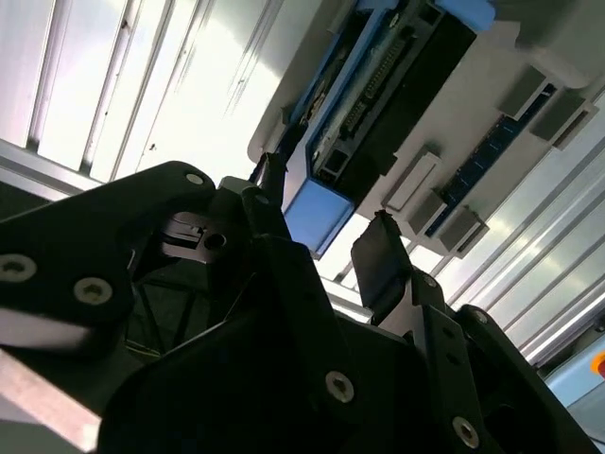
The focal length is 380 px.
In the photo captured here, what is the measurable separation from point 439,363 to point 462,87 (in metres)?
0.24

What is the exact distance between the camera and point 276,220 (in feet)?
0.35

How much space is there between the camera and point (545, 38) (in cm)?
12.9

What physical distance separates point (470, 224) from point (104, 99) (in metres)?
0.30

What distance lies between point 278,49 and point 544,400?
0.25 meters

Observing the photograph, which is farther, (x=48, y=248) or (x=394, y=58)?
(x=394, y=58)

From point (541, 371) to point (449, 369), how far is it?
450mm

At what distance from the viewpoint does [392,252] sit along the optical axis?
0.426 feet

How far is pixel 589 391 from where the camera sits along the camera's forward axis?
41.0cm

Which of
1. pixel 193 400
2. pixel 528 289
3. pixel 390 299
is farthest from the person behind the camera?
pixel 528 289

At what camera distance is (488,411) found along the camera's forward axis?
0.10 m

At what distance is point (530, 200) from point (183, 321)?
1200mm

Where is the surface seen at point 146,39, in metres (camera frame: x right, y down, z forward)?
(-0.105, -0.127, 0.253)

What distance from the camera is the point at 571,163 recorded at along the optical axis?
12.25 inches

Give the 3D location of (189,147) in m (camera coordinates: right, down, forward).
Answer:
(-0.086, -0.061, 0.292)

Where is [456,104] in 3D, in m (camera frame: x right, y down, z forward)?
(0.114, -0.089, 0.274)

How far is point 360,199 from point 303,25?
16.6 cm

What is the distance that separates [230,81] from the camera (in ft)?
0.88

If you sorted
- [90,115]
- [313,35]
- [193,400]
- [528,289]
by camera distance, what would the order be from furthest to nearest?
[528,289], [90,115], [313,35], [193,400]

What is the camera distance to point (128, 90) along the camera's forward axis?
269mm

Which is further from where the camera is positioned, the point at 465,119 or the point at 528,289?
the point at 528,289

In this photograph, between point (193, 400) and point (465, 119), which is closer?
point (193, 400)

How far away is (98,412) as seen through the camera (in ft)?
0.18
